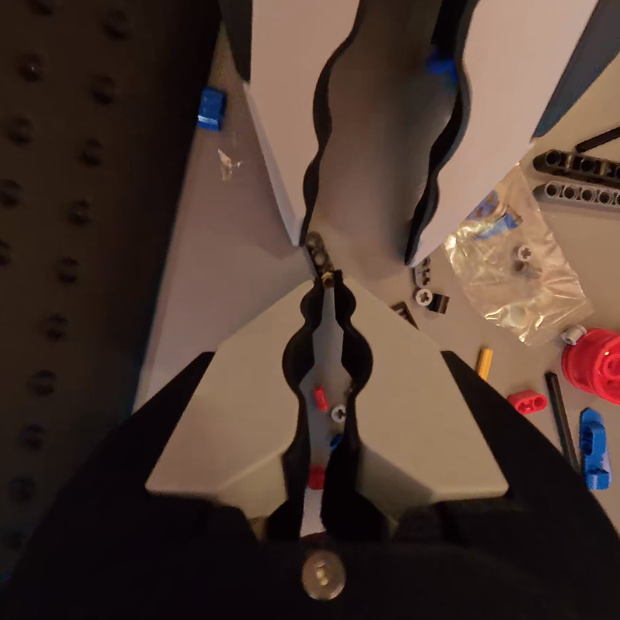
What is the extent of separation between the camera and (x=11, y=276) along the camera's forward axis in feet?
0.457

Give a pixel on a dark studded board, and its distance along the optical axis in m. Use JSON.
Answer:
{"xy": [4, 209], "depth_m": 0.137}

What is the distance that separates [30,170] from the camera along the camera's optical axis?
13.6 cm

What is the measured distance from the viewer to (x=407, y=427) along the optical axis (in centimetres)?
7.4

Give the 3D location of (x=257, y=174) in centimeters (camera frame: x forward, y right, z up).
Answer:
(15.7, -2.1, 5.6)

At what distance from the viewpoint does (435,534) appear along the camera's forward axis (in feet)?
0.181

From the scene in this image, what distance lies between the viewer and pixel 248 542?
0.055 meters

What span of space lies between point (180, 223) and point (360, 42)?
10.4cm

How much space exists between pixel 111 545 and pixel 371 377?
5.6 centimetres

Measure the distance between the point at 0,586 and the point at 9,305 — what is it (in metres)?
0.111

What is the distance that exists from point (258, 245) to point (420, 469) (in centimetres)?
11.7

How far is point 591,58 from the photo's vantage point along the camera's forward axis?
84 mm

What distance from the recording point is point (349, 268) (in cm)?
16.2

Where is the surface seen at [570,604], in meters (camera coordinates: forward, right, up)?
(0.047, 0.035, -0.039)

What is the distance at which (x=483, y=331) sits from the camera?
0.545 ft
